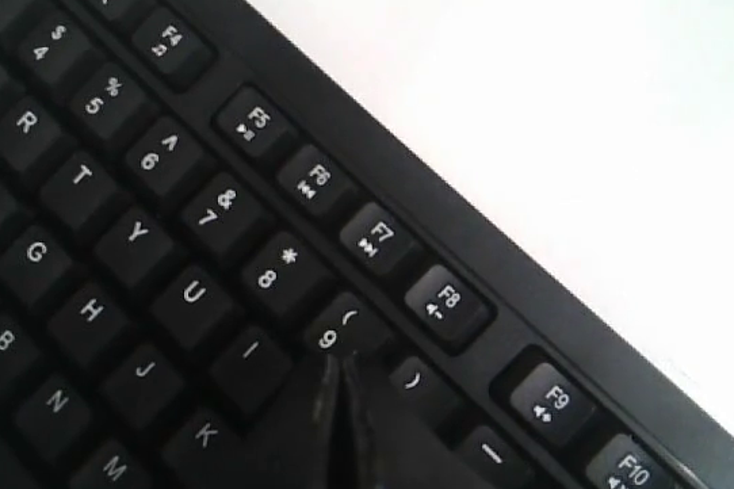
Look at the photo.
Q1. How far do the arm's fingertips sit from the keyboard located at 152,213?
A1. Close to 0.066 m.

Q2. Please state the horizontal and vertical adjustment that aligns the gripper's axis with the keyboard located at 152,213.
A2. Move the gripper 0.041 m to the left and 0.029 m up.

